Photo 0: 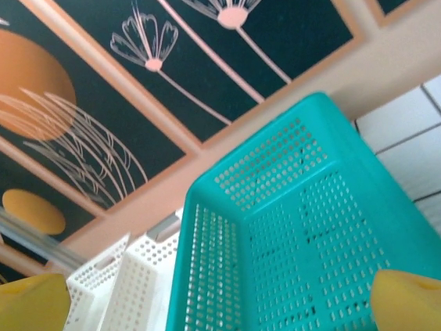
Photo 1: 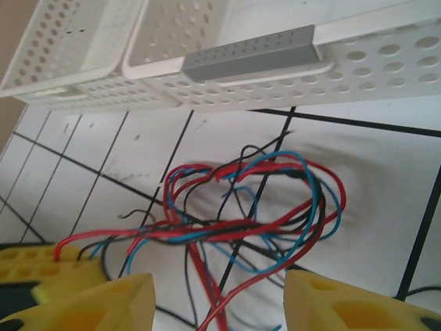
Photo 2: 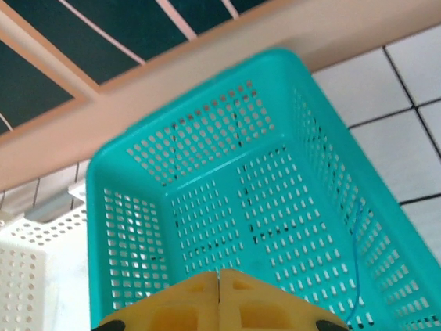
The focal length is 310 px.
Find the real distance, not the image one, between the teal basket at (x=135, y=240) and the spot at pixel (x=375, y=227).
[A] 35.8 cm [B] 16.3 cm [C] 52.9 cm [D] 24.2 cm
[D] 24.2 cm
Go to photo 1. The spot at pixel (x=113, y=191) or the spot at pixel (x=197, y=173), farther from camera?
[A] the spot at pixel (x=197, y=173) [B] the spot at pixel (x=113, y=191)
[B] the spot at pixel (x=113, y=191)
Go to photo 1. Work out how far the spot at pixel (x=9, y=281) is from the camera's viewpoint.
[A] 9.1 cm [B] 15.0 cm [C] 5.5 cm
[B] 15.0 cm
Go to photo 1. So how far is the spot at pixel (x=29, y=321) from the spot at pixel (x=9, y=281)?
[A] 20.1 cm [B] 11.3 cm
[B] 11.3 cm
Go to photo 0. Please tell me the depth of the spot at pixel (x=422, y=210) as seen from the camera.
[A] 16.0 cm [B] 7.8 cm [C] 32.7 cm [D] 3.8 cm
[C] 32.7 cm
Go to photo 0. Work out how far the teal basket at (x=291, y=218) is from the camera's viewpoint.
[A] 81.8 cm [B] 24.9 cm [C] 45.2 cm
[C] 45.2 cm
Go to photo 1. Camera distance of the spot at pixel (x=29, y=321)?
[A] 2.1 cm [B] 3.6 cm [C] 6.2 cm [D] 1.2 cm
[C] 6.2 cm
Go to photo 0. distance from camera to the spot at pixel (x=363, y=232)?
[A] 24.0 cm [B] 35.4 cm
[B] 35.4 cm
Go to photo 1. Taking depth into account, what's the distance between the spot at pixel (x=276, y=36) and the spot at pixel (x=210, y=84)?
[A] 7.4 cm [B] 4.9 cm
[A] 7.4 cm
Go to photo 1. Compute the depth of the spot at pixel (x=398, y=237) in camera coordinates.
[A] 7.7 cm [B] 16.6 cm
[B] 16.6 cm
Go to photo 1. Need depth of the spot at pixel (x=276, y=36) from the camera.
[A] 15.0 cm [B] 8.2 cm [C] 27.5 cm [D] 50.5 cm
[A] 15.0 cm
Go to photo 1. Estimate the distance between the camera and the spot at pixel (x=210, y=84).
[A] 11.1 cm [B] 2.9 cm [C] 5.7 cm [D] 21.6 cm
[D] 21.6 cm
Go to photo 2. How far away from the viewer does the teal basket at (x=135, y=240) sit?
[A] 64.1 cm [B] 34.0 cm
[B] 34.0 cm
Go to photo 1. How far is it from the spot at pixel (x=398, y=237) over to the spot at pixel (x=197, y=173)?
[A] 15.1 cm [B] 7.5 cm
[A] 15.1 cm
